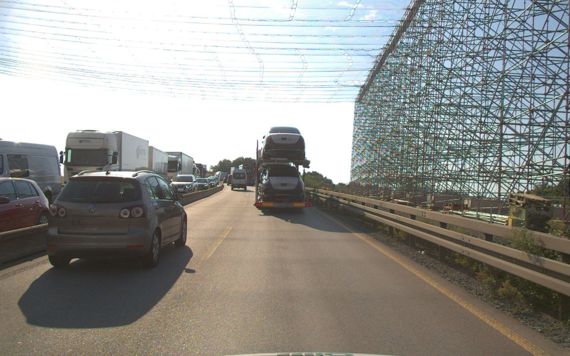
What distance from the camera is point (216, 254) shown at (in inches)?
374

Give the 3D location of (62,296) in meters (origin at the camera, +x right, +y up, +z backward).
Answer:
(-2.90, -1.48, -6.11)

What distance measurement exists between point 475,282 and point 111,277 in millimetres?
5549

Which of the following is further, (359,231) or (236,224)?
(236,224)

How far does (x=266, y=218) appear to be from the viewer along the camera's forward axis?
732 inches

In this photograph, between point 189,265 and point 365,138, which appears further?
point 365,138

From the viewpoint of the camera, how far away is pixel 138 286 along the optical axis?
6.71m

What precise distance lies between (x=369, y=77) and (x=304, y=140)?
150ft

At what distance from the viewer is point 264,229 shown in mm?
14462

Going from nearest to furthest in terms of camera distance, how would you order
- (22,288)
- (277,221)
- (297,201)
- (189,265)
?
(22,288) < (189,265) < (277,221) < (297,201)

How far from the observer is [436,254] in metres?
9.91

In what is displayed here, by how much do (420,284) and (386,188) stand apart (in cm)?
4201

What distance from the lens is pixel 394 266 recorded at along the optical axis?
8415mm

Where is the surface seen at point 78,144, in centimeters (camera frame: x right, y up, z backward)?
(-1117, 154, -2534)

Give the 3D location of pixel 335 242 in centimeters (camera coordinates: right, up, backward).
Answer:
(112, -156, -1165)

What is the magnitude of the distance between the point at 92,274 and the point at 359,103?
73202 millimetres

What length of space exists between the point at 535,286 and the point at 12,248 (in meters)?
8.40

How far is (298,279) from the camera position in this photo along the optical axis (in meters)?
7.40

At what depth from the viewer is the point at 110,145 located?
2617 cm

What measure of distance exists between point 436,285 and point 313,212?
14634mm

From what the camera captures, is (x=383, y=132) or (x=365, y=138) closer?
(x=383, y=132)

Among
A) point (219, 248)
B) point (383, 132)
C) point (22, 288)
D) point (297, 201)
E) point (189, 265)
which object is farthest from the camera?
point (383, 132)

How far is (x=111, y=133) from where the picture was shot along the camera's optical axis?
2671 cm
